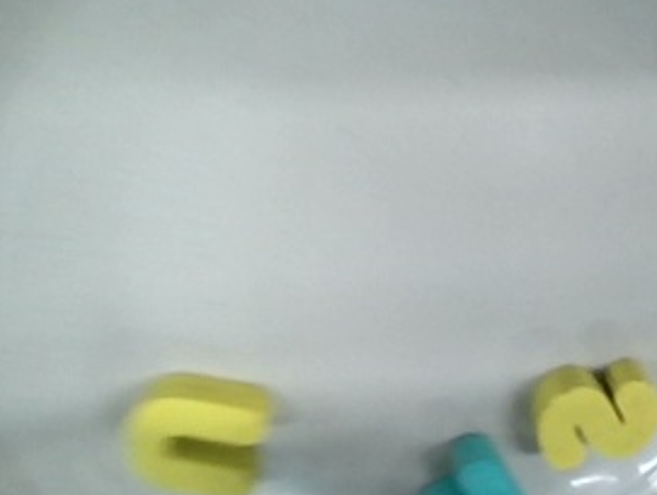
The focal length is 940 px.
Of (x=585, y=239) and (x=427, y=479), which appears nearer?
(x=585, y=239)

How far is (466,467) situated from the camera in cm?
18.2

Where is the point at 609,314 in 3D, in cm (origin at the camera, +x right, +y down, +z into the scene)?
(5.3, 1.3, 17.2)

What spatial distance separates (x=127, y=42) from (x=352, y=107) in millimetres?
35

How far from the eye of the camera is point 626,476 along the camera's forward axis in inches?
7.41

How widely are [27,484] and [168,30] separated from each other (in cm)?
9.0

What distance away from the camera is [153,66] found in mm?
154

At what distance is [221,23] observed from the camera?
151 mm

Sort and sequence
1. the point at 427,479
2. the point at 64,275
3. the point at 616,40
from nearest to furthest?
the point at 616,40 < the point at 64,275 < the point at 427,479

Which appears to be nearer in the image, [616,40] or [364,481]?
[616,40]

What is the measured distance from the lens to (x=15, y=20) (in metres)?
0.146

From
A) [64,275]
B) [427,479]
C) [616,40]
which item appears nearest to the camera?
[616,40]

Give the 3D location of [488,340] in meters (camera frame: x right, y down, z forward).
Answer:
(0.030, 0.018, 0.176)

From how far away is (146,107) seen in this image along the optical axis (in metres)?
0.157

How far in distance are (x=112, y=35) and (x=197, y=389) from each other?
65mm

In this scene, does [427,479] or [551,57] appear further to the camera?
[427,479]

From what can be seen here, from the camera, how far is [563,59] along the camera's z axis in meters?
0.152

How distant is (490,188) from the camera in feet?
0.533

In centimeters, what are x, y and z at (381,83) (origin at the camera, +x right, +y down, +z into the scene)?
(0.9, -2.6, 15.5)

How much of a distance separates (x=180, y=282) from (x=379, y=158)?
0.136ft

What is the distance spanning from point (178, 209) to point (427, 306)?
0.153 ft

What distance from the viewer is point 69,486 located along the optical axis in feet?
0.618

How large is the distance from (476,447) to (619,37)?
0.275ft
